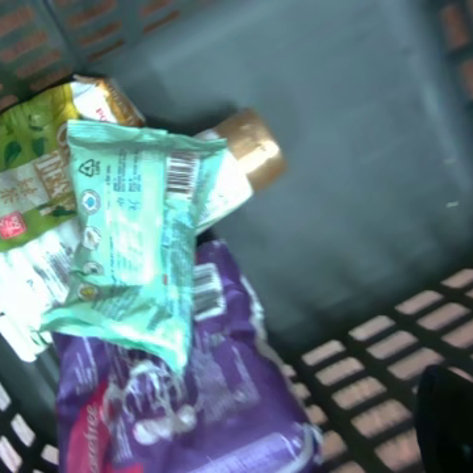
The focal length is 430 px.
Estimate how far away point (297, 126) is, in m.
0.290
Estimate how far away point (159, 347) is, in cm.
21.4
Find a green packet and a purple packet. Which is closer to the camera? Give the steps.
Green packet: at (139, 166), depth ≈ 22.0 cm
Purple packet: at (213, 421), depth ≈ 19.8 cm
Compare the depths: 19.8 < 22.0
Closer: purple packet
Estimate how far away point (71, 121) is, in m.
0.226
